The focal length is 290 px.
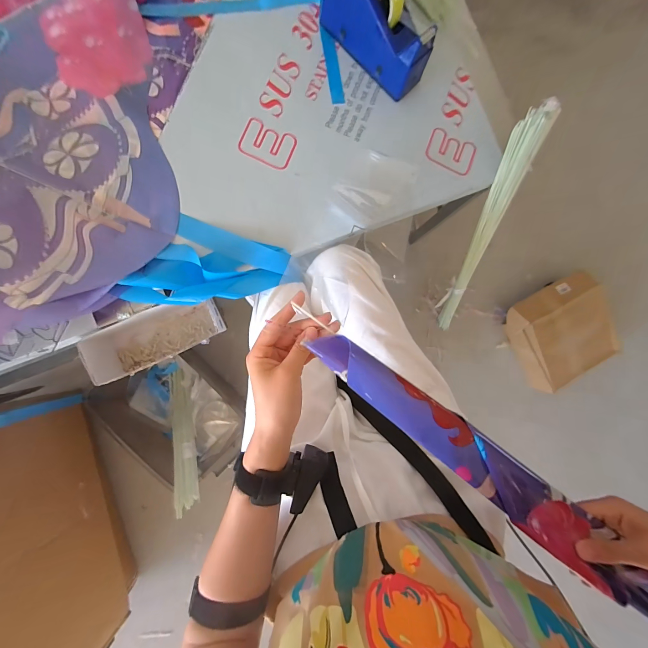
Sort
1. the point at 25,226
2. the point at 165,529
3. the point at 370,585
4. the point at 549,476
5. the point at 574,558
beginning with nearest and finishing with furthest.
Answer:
the point at 370,585, the point at 574,558, the point at 25,226, the point at 549,476, the point at 165,529

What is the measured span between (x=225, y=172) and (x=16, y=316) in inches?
15.04

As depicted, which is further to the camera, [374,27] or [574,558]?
[374,27]

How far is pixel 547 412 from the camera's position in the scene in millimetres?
967

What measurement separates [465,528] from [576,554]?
4.04 inches

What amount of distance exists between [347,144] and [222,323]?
410 millimetres

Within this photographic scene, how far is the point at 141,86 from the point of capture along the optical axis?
495 mm

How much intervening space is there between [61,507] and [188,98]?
931 mm

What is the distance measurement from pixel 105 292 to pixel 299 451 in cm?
38.3

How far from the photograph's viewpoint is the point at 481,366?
102.7 centimetres

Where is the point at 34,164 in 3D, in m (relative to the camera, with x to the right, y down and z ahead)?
(-0.465, -0.257, 0.459)

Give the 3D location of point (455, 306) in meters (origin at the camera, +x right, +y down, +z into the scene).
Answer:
(0.431, -0.056, 0.940)

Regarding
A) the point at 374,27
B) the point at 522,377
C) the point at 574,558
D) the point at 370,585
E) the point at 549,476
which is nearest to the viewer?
the point at 370,585

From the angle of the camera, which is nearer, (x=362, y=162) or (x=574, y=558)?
(x=574, y=558)

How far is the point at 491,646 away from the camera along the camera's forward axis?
194mm

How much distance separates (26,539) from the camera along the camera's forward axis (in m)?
0.612

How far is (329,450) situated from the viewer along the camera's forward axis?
38.1 cm

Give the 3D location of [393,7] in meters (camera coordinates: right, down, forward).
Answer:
(0.112, -0.509, 0.459)

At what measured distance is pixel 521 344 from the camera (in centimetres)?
100.9

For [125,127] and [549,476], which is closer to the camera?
[125,127]

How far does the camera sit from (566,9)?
4.345 ft

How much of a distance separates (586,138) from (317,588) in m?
2.102

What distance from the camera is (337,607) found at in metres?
0.225
